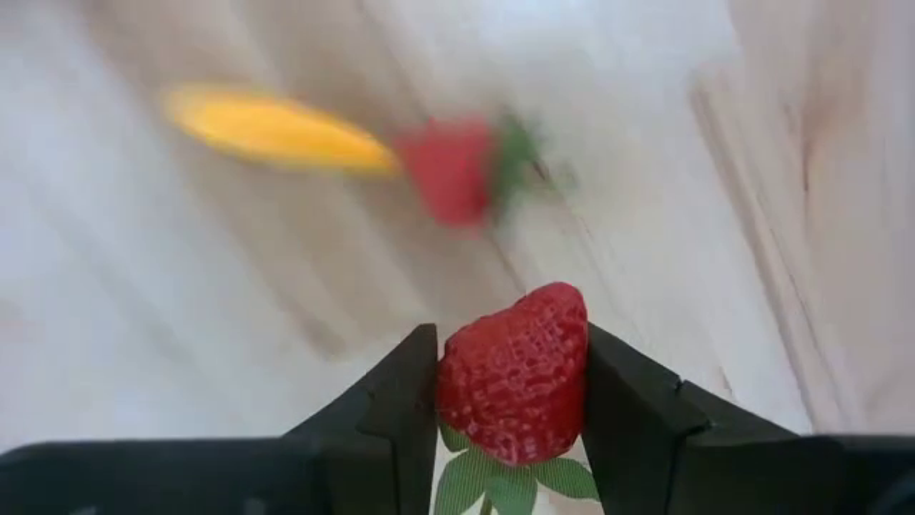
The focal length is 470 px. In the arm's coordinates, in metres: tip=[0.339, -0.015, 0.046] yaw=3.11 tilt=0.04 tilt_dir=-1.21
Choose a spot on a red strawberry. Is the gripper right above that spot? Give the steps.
Red strawberry: at (509, 394)
Going straight down, the gripper lands at: (502, 339)
Offset right in the picture ≈ 0.000 m
Offset up in the picture ≈ 0.003 m
Picture right, in the arm's axes = (cos(yaw), sin(yaw)) = (cos(3.11), sin(3.11)) = (-1.000, 0.032)
Picture up, in the arm's axes = (-sin(yaw), cos(yaw)) = (-0.032, -1.000)
Move = offset right · picture right + offset up · picture up = 0.000 · (-1.000, 0.032) + 0.003 · (-0.032, -1.000) = (0.000, -0.003) m
Target = tip + move = (0.339, -0.015) + (0.000, -0.003) = (0.339, -0.018) m
Distance to move = √(0.000² + (-0.003)²) = 0.003 m
Lined up (within 0.02 m)? 0.003 < 0.02, so yes
